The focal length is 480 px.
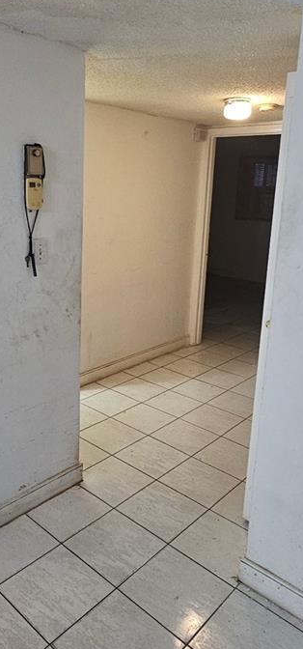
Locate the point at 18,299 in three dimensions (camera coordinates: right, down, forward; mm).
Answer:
(-561, -109, 2011)

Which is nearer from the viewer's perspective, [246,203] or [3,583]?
[3,583]

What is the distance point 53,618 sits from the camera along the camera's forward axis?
5.78ft

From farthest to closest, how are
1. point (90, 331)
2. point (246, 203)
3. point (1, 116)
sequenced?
1. point (246, 203)
2. point (90, 331)
3. point (1, 116)

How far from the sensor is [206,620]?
1.80 meters

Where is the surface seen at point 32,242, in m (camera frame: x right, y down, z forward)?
(-0.50, -0.35, 1.99)

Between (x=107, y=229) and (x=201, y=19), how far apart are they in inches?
81.6

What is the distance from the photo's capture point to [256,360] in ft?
14.5

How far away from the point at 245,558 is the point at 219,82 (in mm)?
2193

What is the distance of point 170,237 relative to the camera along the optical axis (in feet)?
13.7

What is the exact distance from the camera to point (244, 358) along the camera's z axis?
14.6 feet

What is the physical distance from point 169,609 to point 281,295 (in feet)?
3.92

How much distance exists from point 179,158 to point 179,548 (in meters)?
3.02

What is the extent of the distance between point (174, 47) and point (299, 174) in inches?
31.2

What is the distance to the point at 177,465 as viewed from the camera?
2.73 meters

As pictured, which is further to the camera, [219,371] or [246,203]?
[246,203]

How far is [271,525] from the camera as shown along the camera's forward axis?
1.86 m

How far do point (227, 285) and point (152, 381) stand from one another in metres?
3.93

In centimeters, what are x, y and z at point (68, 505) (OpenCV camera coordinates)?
(-40, 85, 235)

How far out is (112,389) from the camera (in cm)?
365

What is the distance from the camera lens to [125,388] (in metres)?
3.68

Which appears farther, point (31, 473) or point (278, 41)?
point (31, 473)

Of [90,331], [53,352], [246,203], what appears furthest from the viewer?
[246,203]
